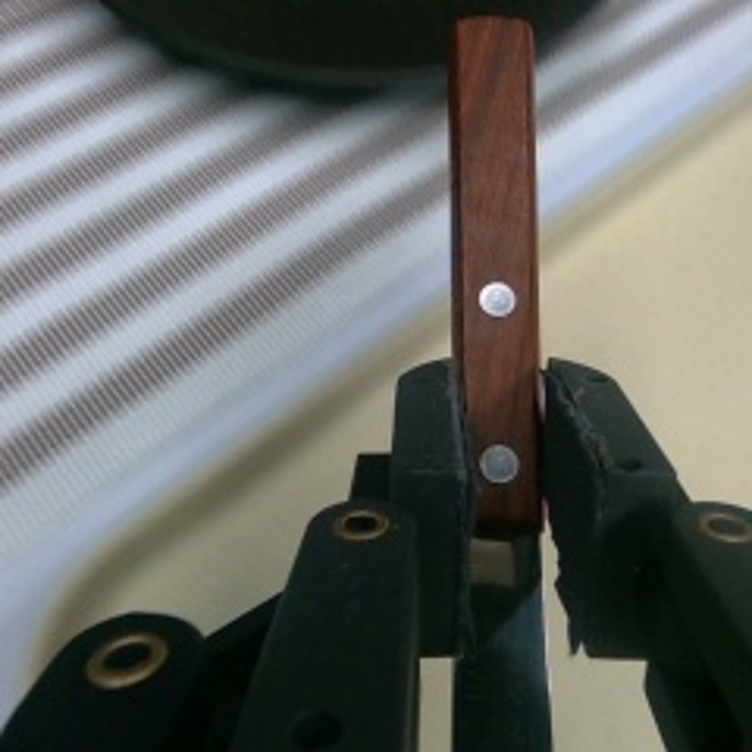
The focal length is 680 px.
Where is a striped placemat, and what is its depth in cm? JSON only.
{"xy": [108, 242], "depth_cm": 19.3}
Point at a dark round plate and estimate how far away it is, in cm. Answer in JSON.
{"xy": [324, 42], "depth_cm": 21.1}
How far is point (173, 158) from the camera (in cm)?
20.8
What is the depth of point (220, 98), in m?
0.219
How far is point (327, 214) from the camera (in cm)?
20.4
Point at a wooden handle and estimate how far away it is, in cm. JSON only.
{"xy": [493, 205], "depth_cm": 10.0}
